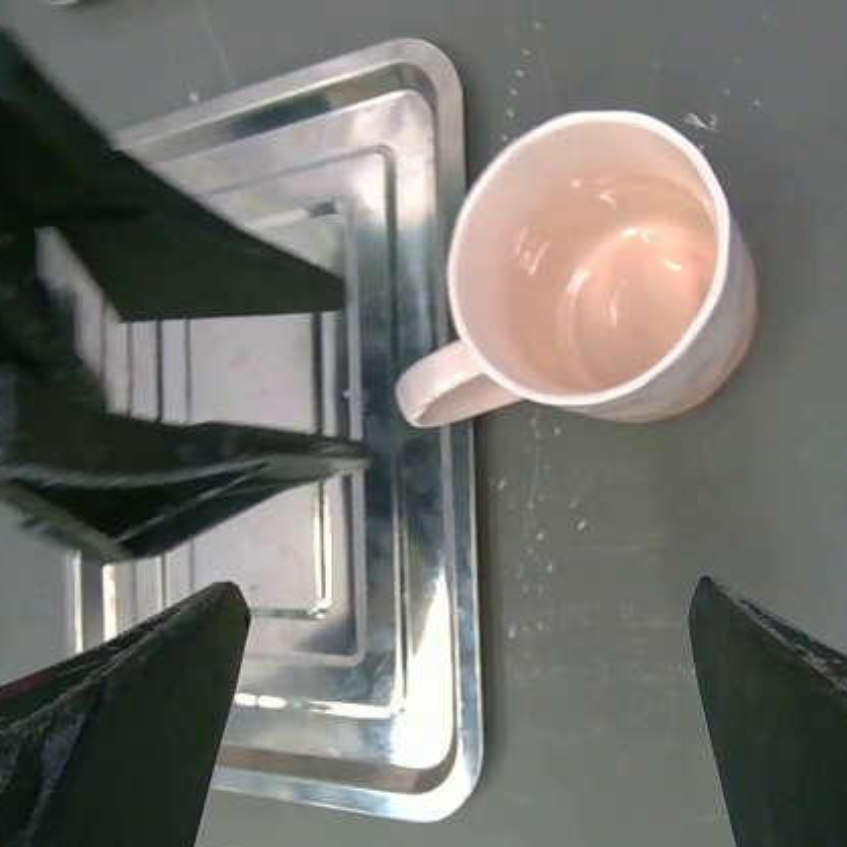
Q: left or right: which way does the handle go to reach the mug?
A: right
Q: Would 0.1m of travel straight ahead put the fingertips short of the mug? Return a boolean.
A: true
